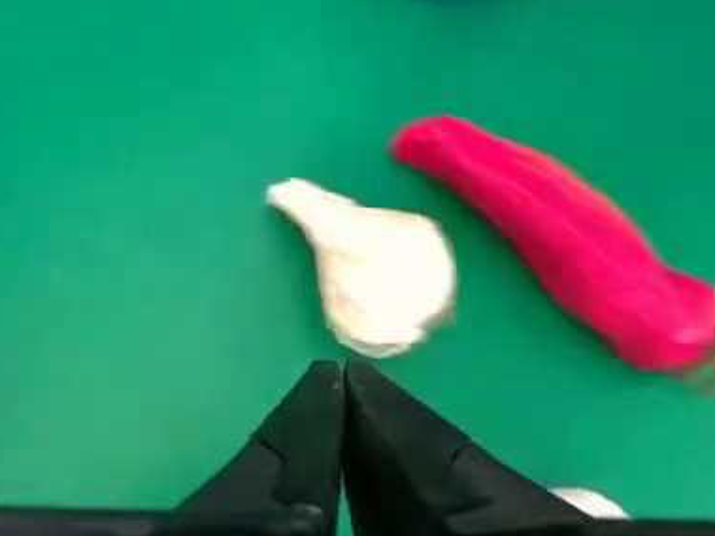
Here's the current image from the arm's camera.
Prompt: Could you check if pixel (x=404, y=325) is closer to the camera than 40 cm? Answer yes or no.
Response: yes

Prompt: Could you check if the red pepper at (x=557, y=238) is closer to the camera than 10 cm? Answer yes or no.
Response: no

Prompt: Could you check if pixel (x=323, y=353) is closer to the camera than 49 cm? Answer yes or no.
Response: yes

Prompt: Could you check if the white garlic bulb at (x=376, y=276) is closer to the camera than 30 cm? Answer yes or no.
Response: yes

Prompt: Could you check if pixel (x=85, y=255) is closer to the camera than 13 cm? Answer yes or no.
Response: no

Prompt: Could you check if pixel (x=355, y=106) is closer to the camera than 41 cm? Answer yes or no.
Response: yes

